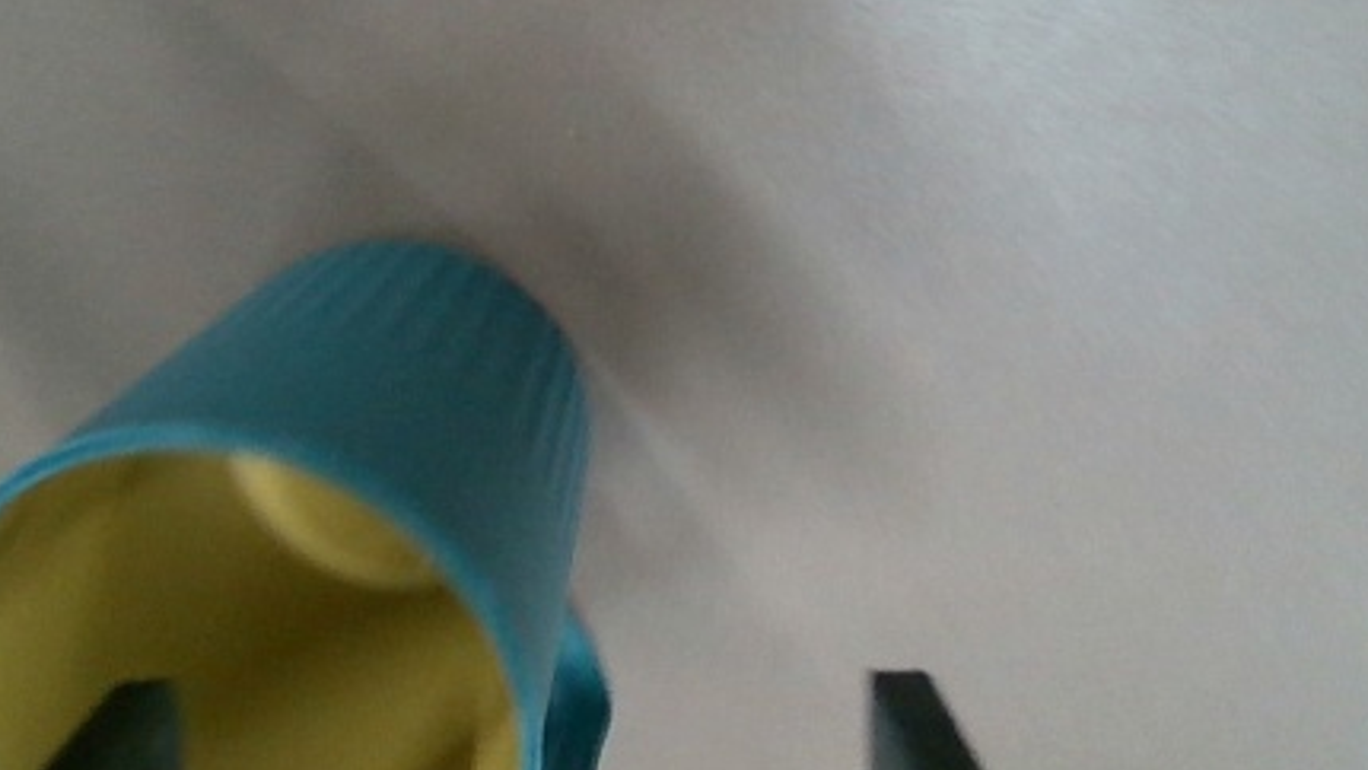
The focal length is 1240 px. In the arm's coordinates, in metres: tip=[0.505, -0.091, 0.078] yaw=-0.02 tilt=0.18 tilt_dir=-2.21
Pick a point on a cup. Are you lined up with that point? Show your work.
Cup: at (313, 526)
Spot straight below the gripper: (524, 701)
Gap right in the image ≈ -0.054 m
Gap up in the image ≈ -0.013 m (measured in the arm's xy plane; from this camera angle, the point appears above the landing spot)
Image right, in the arm's axes = (cos(yaw), sin(yaw)) = (cos(-0.02), sin(-0.02)) = (1.000, -0.020)
Image up, in the arm's axes = (-sin(yaw), cos(yaw)) = (0.020, 1.000)
Move = gap right × image right + gap up × image up = -0.054 × (1.000, -0.020) + (-0.013) × (0.020, 1.000) = (-0.054, -0.012) m
Goal = tip + move = (0.505, -0.091) + (-0.054, -0.012) = (0.451, -0.103) m
Length of the move = √((-0.054)² + (-0.012)²) = 0.055 m
Lined up (within 0.02 m)? 0.055 ≥ 0.02, so no
